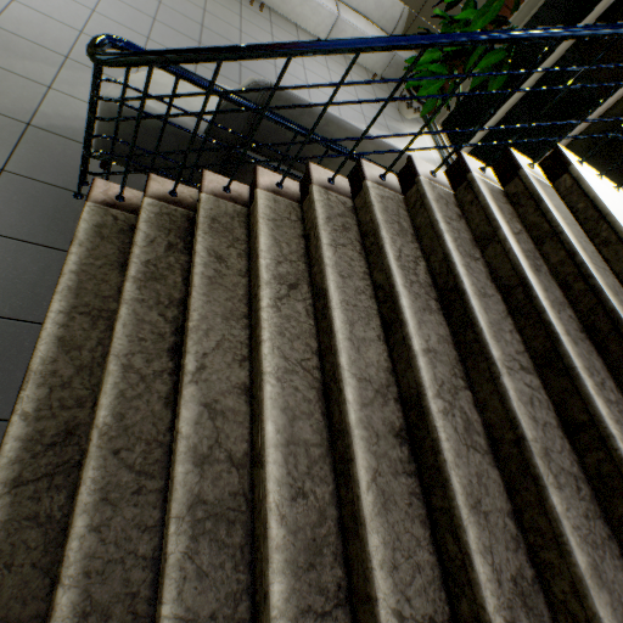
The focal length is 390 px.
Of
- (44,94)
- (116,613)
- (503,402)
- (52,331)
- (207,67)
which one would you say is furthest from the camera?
(207,67)

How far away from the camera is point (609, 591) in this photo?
1.29m

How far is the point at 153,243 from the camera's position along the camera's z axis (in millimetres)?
2203

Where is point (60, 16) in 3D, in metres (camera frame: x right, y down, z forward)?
(-2.24, -2.63, 3.44)

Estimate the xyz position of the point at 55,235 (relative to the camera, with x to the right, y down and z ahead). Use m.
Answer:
(-1.51, -0.45, 2.32)

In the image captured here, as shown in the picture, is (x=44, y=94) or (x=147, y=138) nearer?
(x=147, y=138)

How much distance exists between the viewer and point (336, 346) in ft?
5.79

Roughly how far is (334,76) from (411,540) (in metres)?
6.65

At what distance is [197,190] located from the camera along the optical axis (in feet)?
8.59

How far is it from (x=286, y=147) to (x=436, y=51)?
4.96m

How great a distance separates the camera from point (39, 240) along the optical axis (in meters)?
2.25

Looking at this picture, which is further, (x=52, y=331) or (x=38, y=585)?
(x=52, y=331)

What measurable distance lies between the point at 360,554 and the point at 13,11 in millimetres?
4578

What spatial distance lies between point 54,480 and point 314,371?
1131 mm

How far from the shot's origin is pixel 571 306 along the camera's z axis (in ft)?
6.70

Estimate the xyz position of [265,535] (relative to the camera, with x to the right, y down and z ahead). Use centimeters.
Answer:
(-16, 77, 136)

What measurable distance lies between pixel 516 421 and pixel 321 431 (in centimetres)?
79

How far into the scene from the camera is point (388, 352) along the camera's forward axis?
1.91 m

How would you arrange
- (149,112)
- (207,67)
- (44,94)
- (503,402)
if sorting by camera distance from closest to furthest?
(503,402) → (149,112) → (44,94) → (207,67)

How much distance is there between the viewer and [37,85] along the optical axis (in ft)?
9.41

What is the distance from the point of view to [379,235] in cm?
215

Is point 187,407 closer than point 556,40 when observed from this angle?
Yes

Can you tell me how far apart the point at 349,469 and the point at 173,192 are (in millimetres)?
1944
